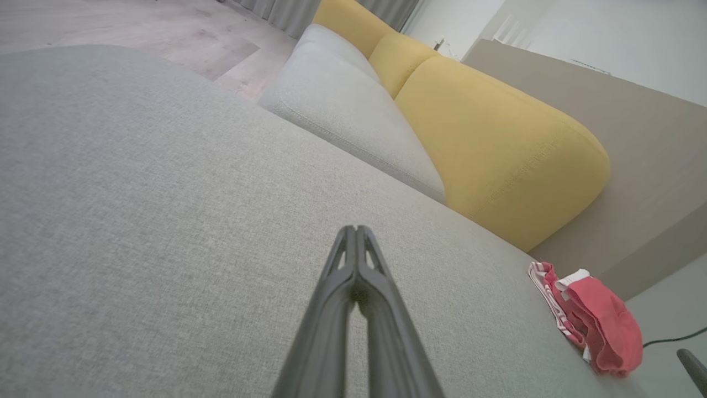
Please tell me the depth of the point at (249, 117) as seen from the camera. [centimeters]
37.3 centimeters
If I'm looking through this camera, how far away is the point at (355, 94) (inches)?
35.4 inches
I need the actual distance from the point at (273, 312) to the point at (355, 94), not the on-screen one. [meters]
0.850 meters
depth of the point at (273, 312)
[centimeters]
18.7 centimeters
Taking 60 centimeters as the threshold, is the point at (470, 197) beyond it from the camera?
yes
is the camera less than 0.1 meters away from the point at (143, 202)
no
